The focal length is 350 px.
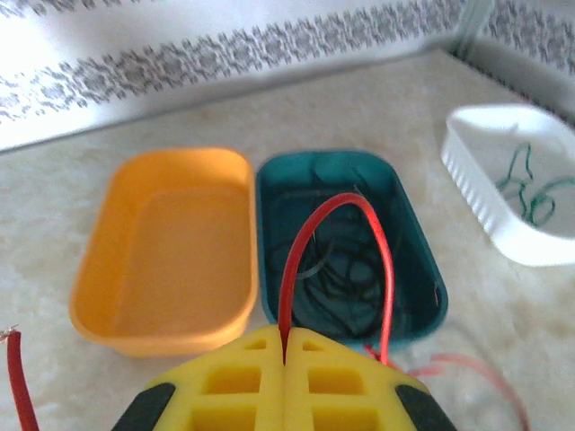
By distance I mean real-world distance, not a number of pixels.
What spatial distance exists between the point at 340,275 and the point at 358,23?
510mm

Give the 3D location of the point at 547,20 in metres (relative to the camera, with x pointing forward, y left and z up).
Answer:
(0.637, -0.484, 0.361)

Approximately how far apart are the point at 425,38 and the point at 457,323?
64.1cm

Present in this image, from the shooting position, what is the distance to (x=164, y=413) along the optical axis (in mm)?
55

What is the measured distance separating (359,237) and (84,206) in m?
0.357

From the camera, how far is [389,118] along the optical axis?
599mm

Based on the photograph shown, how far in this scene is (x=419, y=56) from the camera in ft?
2.470

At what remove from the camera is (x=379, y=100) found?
63.6 centimetres

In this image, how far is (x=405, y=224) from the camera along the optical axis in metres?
0.377

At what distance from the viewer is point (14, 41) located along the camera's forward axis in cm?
46.0

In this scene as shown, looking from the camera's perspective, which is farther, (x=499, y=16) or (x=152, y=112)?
(x=499, y=16)

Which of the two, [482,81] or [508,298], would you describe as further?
[482,81]

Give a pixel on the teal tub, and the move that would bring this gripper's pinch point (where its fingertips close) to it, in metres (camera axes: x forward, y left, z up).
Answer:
[409,233], offset (0.276, -0.133, 0.018)

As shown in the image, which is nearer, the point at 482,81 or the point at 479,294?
the point at 479,294

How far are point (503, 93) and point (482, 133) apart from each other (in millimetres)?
198

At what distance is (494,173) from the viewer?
0.504 metres

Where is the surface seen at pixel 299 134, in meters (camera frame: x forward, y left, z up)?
(0.566, -0.029, 0.135)

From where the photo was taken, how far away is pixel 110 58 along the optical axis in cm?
52.1
